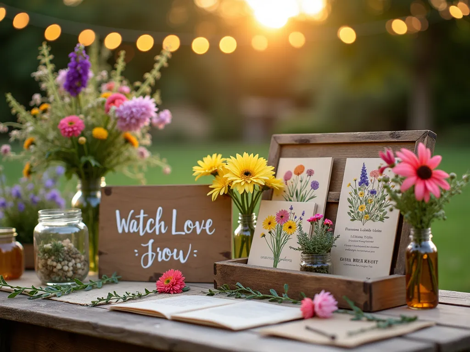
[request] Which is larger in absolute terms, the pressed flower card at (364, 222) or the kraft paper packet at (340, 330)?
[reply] The kraft paper packet
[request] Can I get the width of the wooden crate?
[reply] 0.28 meters
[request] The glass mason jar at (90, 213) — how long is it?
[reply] 0.18 meters
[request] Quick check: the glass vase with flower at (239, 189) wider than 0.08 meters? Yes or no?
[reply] Yes
